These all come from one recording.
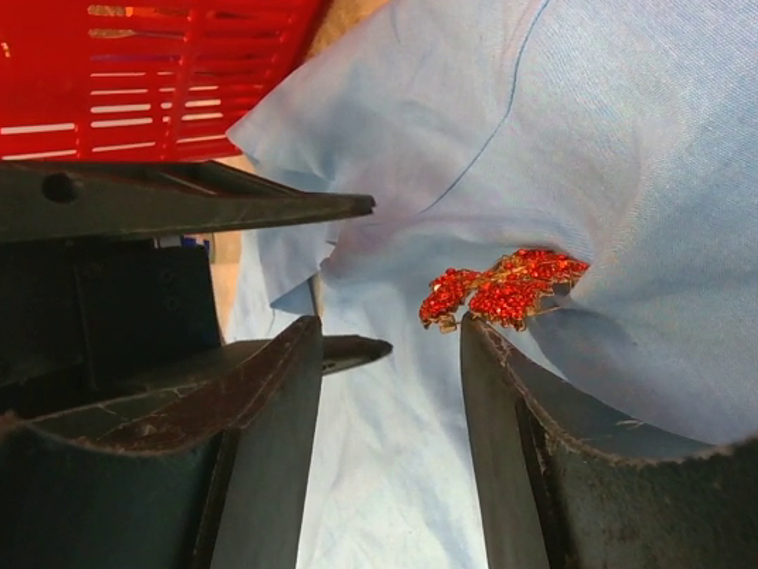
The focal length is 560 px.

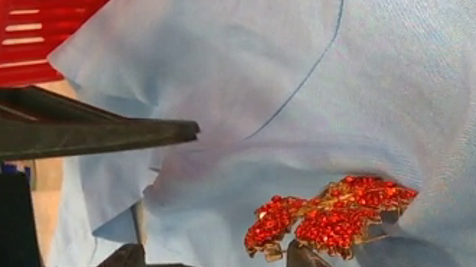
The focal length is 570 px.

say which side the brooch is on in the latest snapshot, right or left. right
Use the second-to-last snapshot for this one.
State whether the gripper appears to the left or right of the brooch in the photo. left
